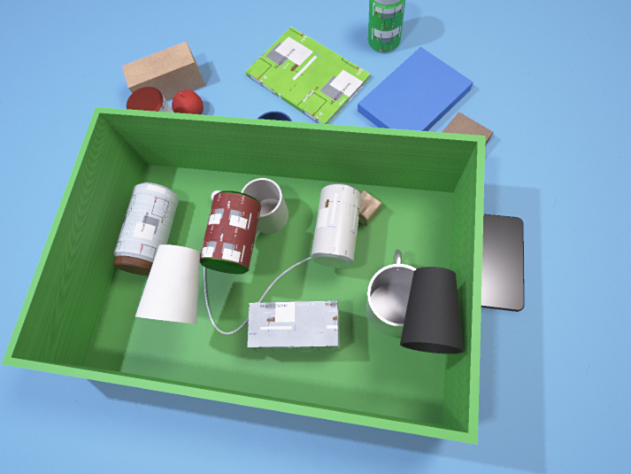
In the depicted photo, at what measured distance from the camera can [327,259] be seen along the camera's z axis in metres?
0.672

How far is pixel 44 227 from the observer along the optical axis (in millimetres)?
831

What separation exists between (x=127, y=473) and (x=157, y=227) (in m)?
0.383

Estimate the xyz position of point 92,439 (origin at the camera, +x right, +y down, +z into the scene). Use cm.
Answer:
(-35.1, 31.9, 69.4)

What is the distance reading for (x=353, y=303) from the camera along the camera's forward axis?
0.728 metres

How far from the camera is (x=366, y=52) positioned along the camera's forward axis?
0.903 meters

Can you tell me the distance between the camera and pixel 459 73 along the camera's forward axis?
0.834 m

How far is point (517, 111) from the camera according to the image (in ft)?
2.709

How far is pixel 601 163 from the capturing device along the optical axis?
0.776 meters

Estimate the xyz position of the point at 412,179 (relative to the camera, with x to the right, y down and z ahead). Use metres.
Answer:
(0.166, -0.098, 0.754)

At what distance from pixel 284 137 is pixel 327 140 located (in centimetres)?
6.8

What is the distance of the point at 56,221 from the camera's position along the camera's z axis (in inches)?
25.12

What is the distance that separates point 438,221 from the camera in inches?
30.05

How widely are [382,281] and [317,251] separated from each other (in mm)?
120

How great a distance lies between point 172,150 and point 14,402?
1.620ft

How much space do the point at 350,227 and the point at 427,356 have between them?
0.235 m

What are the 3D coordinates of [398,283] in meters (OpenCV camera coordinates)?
(0.136, 0.075, 0.723)

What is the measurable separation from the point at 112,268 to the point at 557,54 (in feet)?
3.049

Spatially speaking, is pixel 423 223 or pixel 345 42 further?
pixel 345 42
